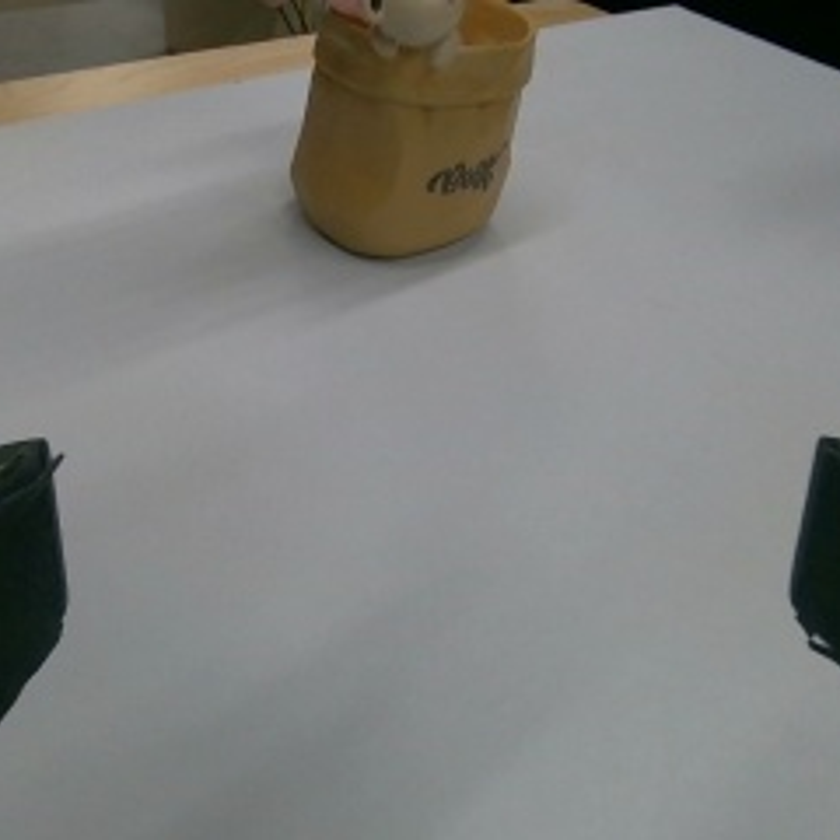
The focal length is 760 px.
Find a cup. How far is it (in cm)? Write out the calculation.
Position in the image: (411, 134)
Opposite edges: (305, 106), (509, 142)
Size in pixels = √((509 - 305)² + (142 - 106)²) = 207 px
Real size ≈ 7.5 cm
Depth = focal length × real size / size in pixels = 760 × 7.5 / 207 = 27.5 cm
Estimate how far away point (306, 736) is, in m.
0.159
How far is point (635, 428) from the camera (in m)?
0.238
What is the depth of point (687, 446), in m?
0.235
